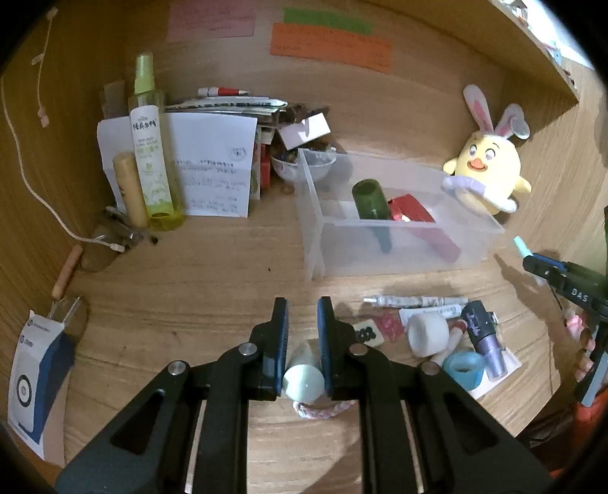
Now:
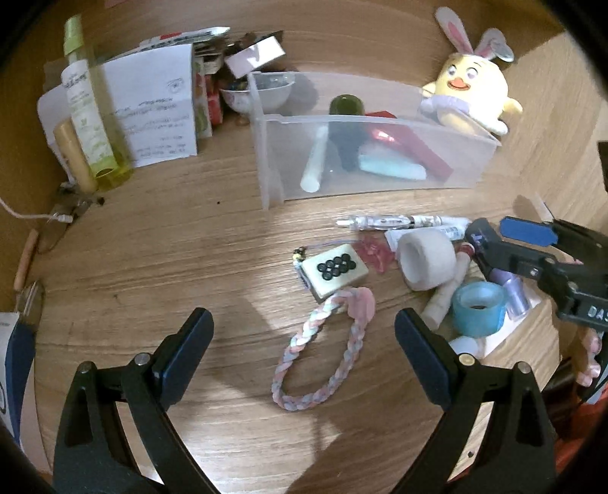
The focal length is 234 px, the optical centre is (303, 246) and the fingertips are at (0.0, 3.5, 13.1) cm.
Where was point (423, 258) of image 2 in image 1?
[424, 335]
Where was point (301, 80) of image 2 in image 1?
[341, 157]
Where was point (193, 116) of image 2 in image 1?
[249, 185]
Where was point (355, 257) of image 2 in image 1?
[375, 329]
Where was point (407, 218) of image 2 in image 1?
[417, 299]
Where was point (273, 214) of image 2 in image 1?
[314, 286]
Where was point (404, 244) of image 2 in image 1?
[412, 323]
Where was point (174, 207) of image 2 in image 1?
[227, 265]
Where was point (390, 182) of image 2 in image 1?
[407, 264]
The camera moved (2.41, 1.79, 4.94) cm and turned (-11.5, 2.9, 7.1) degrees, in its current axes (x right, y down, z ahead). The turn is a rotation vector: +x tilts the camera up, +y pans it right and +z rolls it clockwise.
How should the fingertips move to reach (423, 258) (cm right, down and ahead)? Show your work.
Match in image 1: (424, 335)
Lens distortion: too large to triangulate
Depth by eye ≈ 12.4 cm
Right of the camera ≈ 7.0 cm
Down from the camera ≈ 0.7 cm
Offset = (right, down, depth) - fingertips = (7.0, 0.7, 12.4) - (0.0, 3.5, 13.1) = (7.0, -2.8, -0.7) cm
Between the fingers? no
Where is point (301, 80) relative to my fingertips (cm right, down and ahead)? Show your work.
Match in image 1: (341, 157)
Lens distortion: too large to triangulate
Depth by eye ≈ 23.1 cm
Right of the camera ≈ -0.2 cm
Down from the camera ≈ -20.0 cm
Offset = (right, down, depth) - fingertips = (-0.2, -20.0, 23.1) - (0.0, 3.5, 13.1) = (-0.2, -23.5, 10.0) cm
Between the fingers? no
